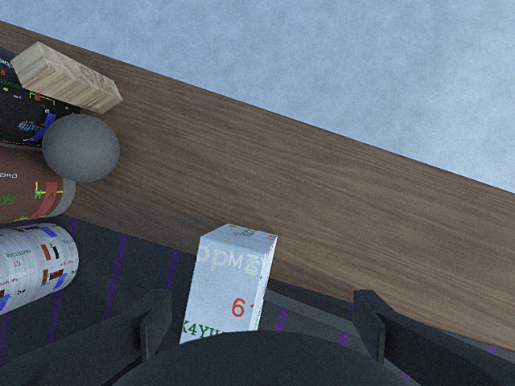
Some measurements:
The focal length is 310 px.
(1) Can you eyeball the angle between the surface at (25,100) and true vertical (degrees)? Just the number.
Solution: 0
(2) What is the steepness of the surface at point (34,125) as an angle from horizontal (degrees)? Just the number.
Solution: 90
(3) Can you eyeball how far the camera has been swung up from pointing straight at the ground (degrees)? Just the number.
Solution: 10
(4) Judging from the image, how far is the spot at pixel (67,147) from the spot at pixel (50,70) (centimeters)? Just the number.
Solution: 5.5
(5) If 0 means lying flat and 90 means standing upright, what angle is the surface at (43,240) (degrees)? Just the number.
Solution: 90
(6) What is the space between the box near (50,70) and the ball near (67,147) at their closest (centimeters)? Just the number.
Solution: 0.7
